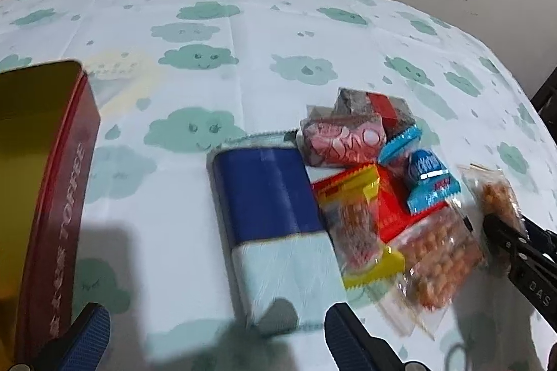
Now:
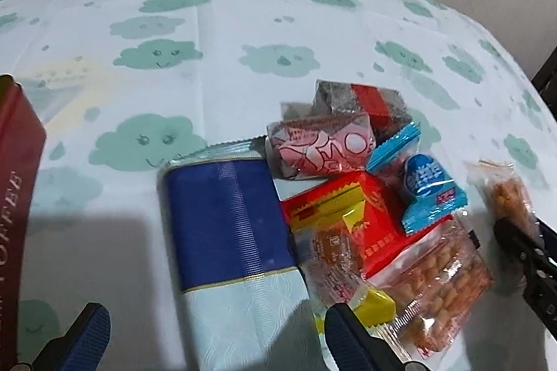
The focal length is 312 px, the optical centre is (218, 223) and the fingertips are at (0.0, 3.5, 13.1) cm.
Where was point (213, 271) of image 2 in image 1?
[260, 230]
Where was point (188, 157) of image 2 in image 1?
[235, 142]
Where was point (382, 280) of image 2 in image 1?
[392, 247]
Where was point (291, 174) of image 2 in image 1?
[317, 162]
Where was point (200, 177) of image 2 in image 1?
[246, 158]
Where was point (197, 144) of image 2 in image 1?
[239, 133]
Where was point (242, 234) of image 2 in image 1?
[282, 203]
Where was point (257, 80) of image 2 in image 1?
[286, 85]
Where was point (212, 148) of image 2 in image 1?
[254, 137]
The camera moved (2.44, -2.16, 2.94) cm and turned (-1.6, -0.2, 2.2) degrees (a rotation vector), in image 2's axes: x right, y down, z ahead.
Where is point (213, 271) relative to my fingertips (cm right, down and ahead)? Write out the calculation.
Match in image 1: (260, 230)
Lens distortion: small
With the camera's turn undone = (260, 230) rotated by (1.6, 0.2, -2.2) degrees = (261, 220)
Shift in y = 220 − 271 = -51 px
Pixels from centre = 220 − 223 = -3 px
Depth = (focal length × move down − pixels from centre × move ahead) ÷ shift = (312 × (-2.16) − (-3) × 2.94) ÷ (-51) = (-673.92 − (-8.82)) ÷ (-51) = -665.1 ÷ (-51) = 13.0 cm
Right of the camera = (x − centre x) × depth ÷ focal length = (213 − 218) × 13.0 ÷ 312 = -0.2 cm
Down from the camera = (y − centre y) × depth ÷ focal length = (271 − 223) × 13.0 ÷ 312 = 2.0 cm
From the fingertips = (right, down, depth) − fingertips = (-0.2, 2.0, 13.0) − (0.0, 3.5, 13.1) = (-0.2, -1.5, -0.1) cm
Would the fingertips close on that exact spot? maybe
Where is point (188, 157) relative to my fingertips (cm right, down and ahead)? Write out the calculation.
Match in image 1: (235, 142)
Lens distortion: small
With the camera's turn undone = (235, 142) rotated by (1.6, 0.2, -2.2) degrees = (233, 132)
Shift in x = 233 − 188 = 45 px
Pixels from centre = 233 − 218 = 15 px
Depth = (focal length × move right − pixels from centre × move ahead) ÷ shift = (312 × 2.44 − 15 × 2.94) ÷ 45 = (761.28 − 44.1) ÷ 45 = 717.18 ÷ 45 = 15.9 cm
Right of the camera = (x − centre x) × depth ÷ focal length = (188 − 218) × 15.9 ÷ 312 = -1.5 cm
Down from the camera = (y − centre y) × depth ÷ focal length = (157 − 223) × 15.9 ÷ 312 = -3.4 cm
From the fingertips = (right, down, depth) − fingertips = (-1.5, -3.4, 15.9) − (0.0, 3.5, 13.1) = (-1.5, -6.9, 2.8) cm
Would the fingertips close on that exact spot? no
